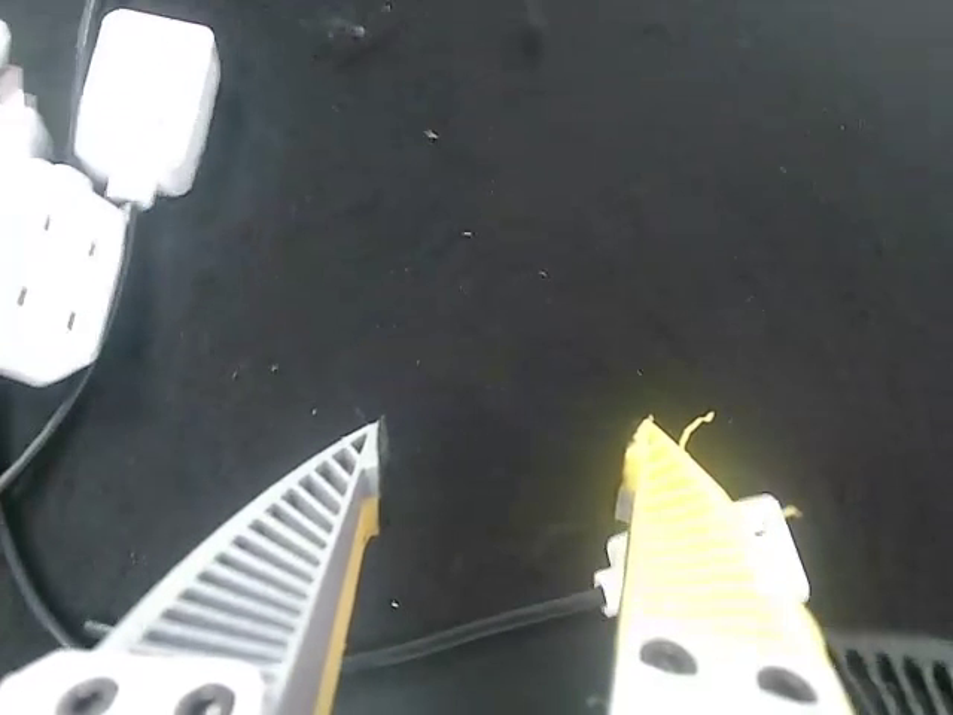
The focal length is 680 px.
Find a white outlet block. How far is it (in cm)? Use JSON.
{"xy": [61, 231], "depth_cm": 17.0}
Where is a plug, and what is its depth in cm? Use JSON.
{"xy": [146, 100], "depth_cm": 19.8}
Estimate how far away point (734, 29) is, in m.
0.311
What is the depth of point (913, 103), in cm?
32.1
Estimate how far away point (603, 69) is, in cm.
28.1
